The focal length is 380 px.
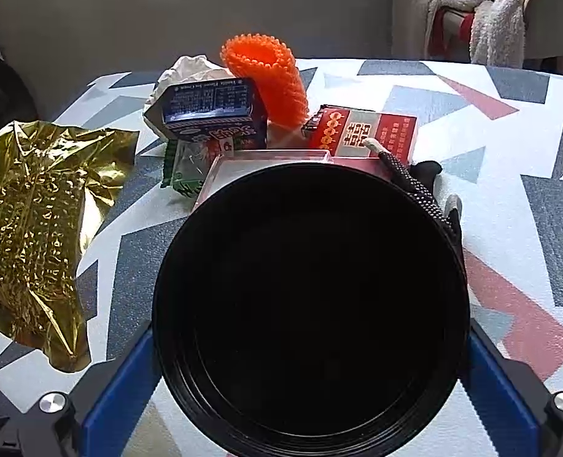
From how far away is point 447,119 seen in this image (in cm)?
36.9

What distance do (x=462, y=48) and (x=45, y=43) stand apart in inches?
50.72

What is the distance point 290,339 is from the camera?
121 millimetres

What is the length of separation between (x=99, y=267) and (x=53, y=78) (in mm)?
1124

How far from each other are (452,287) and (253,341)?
0.066 metres

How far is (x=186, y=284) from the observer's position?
0.120 metres

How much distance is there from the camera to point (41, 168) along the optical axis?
7.06 inches

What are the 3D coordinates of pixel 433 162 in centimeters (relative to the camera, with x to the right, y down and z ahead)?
(12.9, -5.6, 30.1)

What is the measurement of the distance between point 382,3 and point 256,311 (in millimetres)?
1301

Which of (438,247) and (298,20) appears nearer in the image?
(438,247)

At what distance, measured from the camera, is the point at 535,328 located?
193 mm

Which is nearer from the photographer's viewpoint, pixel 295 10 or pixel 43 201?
pixel 43 201

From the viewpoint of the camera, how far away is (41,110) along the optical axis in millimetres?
1119

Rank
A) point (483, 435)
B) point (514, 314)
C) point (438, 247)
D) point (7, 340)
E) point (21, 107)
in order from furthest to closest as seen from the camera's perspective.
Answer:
point (21, 107), point (7, 340), point (514, 314), point (483, 435), point (438, 247)

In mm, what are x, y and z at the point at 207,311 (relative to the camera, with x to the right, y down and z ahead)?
(-25, 28, 125)

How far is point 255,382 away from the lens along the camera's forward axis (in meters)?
0.117

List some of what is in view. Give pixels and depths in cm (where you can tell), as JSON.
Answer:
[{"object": "red box", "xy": [363, 131], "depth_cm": 31.4}, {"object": "black cord", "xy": [427, 192]}, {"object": "round black container", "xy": [310, 315], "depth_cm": 12.3}, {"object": "blue carton", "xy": [215, 110], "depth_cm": 31.8}, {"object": "orange foam net", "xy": [267, 76]}]

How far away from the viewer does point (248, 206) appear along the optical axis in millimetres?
124
